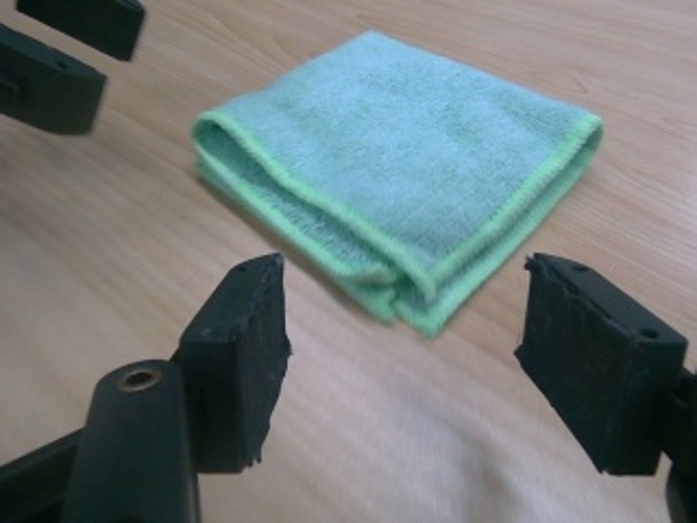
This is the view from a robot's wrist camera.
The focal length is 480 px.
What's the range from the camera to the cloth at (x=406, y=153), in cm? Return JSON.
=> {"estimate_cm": 18.1}
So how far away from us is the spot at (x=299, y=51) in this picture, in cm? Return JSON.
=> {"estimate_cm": 28.3}
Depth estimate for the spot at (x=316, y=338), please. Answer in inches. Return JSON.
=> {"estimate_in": 6.2}
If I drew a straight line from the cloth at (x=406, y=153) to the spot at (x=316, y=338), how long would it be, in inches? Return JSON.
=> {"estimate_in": 3.1}
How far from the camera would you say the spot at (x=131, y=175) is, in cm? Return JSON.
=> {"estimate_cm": 21.8}
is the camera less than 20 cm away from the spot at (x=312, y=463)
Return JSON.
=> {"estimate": true}
